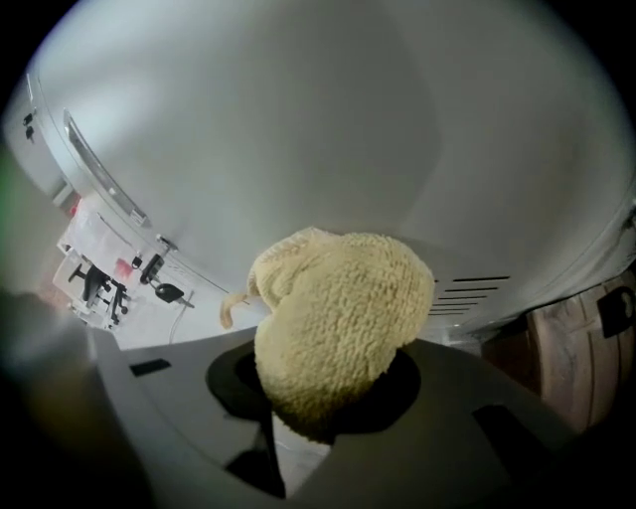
Pixel (332, 306) from the cloth at (339, 317), distance?
0.6 centimeters.
Pixel (342, 282) to pixel (325, 247), how far?
1.8 centimeters.
Estimate depth: pixel (219, 243).
(A) 13.5 centimeters (B) 3.4 centimeters (C) 6.8 centimeters
(C)
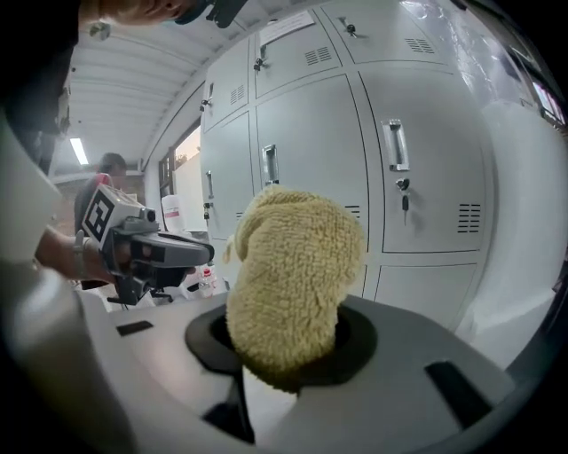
Pixel (318, 170) from the cloth at (292, 275), distance?
(A) 17.1 centimeters (B) 27.7 centimeters
(B)
Pixel (390, 137) to pixel (408, 203), how far?
(A) 13.8 centimeters (B) 2.0 centimeters (C) 3.8 centimeters (D) 7.2 centimeters
(A)
Estimate depth: the cloth at (292, 275).
(A) 3.0 centimeters (B) 1.5 centimeters (C) 6.2 centimeters (D) 0.7 centimeters
(C)
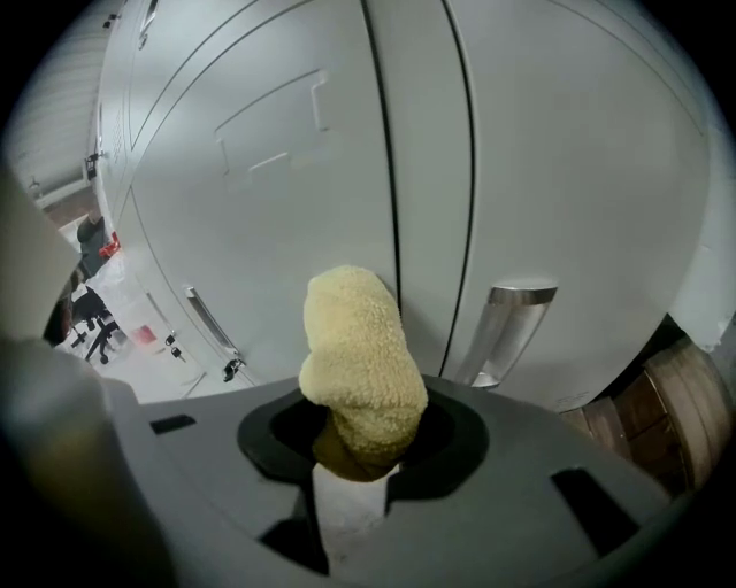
Pixel (321, 161) from pixel (395, 200), distance?
(A) 1.9 centimeters (B) 1.1 centimeters (C) 3.5 centimeters
(C)
The yellow cloth at (359, 369) to the metal handle at (506, 327), how far?
(A) 14.5 centimeters (B) 5.5 centimeters (C) 8.9 centimeters
(C)
Estimate depth: the metal handle at (506, 327).
(A) 8.6 centimeters (B) 13.2 centimeters
(A)
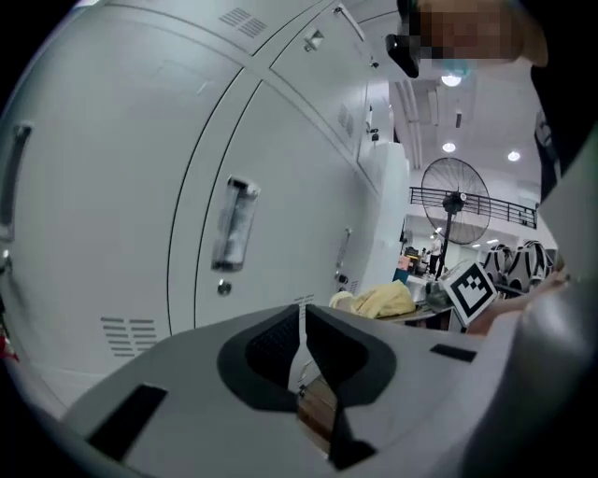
Pixel (267, 251) from pixel (269, 232), distance?
(A) 5.2 centimeters (B) 2.8 centimeters
(B)
Pixel (330, 325) to pixel (388, 175), how far?
(A) 47.7 centimeters (B) 31.9 centimeters (C) 71.3 centimeters
(C)
Estimate depth: pixel (403, 128).
(A) 99.1 centimeters (B) 185.1 centimeters (C) 53.0 centimeters (D) 345.8 centimeters
(D)
